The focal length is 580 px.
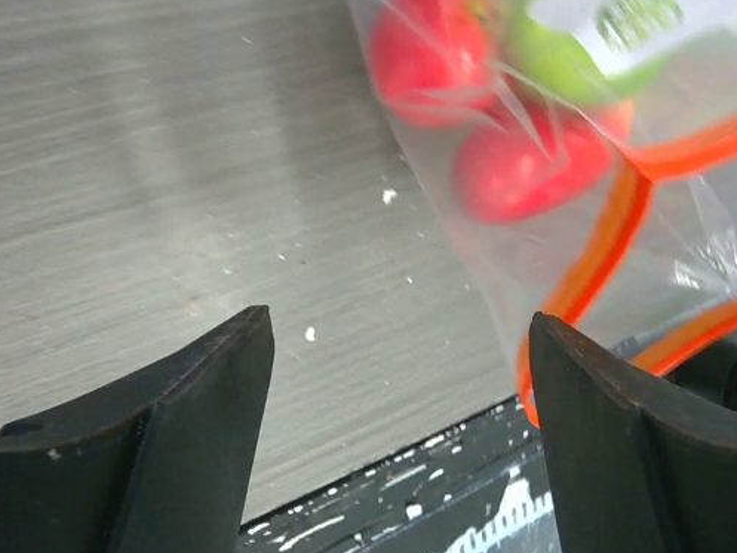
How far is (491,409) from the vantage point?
471mm

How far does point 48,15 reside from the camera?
0.294 m

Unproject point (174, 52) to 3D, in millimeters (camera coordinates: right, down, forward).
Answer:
(-106, -123, 320)

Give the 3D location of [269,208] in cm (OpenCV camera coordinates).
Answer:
(-6.0, -4.2, 36.1)

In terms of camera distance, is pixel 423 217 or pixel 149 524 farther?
pixel 423 217

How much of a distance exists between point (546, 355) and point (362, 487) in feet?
1.116

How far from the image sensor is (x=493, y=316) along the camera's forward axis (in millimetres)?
449

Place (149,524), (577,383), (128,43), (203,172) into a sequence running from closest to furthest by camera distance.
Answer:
(149,524)
(577,383)
(128,43)
(203,172)

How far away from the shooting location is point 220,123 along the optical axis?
1.109 ft

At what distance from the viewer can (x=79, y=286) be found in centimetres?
33.0

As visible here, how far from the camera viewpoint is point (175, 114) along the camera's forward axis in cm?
32.8

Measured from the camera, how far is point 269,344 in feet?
0.487

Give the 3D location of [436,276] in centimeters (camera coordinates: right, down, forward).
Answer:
(5.0, 0.0, 42.0)

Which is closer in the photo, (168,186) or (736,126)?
(736,126)

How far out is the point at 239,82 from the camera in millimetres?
337

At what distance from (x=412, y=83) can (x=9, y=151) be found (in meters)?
0.208

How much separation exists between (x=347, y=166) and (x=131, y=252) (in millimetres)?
138

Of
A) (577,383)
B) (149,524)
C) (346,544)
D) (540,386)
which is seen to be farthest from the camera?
(346,544)

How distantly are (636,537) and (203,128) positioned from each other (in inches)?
12.28

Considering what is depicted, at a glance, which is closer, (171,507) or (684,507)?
(684,507)

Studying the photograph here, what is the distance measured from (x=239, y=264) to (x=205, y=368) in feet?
0.868

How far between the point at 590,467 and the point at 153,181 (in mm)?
294

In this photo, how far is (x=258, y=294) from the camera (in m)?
0.371
